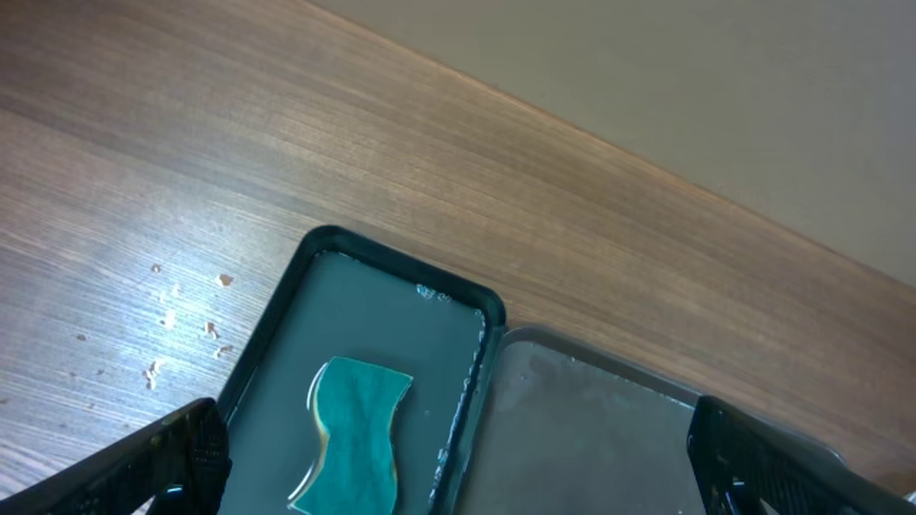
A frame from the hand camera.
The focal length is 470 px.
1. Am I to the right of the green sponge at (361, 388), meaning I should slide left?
yes
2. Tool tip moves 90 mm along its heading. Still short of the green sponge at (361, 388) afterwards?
yes
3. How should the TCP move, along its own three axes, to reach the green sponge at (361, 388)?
76 mm to the left, 181 mm down, 212 mm forward
